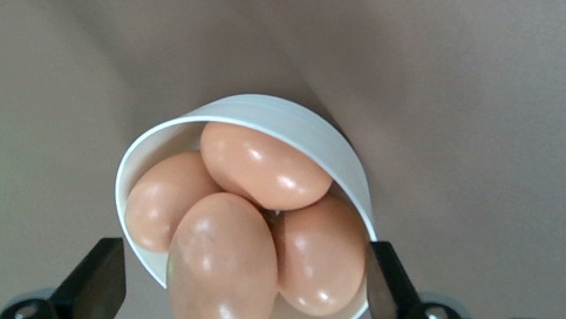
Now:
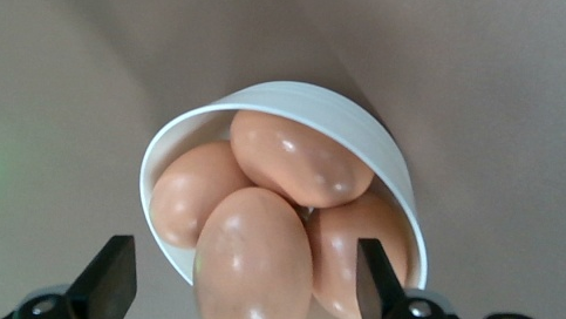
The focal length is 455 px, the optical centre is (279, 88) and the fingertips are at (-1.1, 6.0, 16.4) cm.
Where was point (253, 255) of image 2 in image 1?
[222, 255]
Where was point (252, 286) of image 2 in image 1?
[221, 284]
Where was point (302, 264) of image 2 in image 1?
[268, 263]
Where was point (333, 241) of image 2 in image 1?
[296, 240]
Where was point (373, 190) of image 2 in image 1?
[332, 194]
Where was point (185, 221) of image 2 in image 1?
[159, 226]
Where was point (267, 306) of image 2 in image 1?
[235, 301]
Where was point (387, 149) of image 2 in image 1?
[345, 156]
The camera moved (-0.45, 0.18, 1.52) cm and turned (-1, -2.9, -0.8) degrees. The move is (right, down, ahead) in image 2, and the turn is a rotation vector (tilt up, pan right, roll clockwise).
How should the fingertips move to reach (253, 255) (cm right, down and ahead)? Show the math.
In image 1: (222, 255)
Lens distortion: small, but there's too little parallax to triangulate reliably
Depth ≈ 15.4 cm
Right of the camera = (x - centre x) · depth / focal length = (253 - 279) · 15.4 / 455 = -0.9 cm
Down from the camera = (y - centre y) · depth / focal length = (255 - 88) · 15.4 / 455 = 5.7 cm
From the fingertips = (right, down, depth) - fingertips = (-0.9, 5.7, 15.4) - (-1.1, 6.0, 16.4) = (0.2, -0.3, -1.0) cm
Is that point where the fingertips would close? yes
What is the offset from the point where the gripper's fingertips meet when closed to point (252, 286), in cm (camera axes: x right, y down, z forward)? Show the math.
In image 1: (221, 284)
Lens distortion: small
Corrected for the turn = (221, 284) rotated by (1, 2.9, 0.8) degrees = (242, 273)
Disparity in y = 273 - 286 = -13 px
Pixels from centre = 273 - 88 = 185 px
Depth = (focal length · move down - pixels from centre · move ahead) / disparity = (455 · 0.18 - 185 · 1.52) / (-13) = (81.9 - 281.2) / (-13) = -199.3 / (-13) = 15.3 cm
Right of the camera = (x - centre x) · depth / focal length = (252 - 279) · 15.3 / 455 = -0.9 cm
Down from the camera = (y - centre y) · depth / focal length = (286 - 88) · 15.3 / 455 = 6.7 cm
From the fingertips = (right, down, depth) - fingertips = (-0.9, 6.7, 15.3) - (-1.1, 6.0, 16.4) = (0.2, 0.7, -1.1) cm
Is that point where the fingertips would close? yes
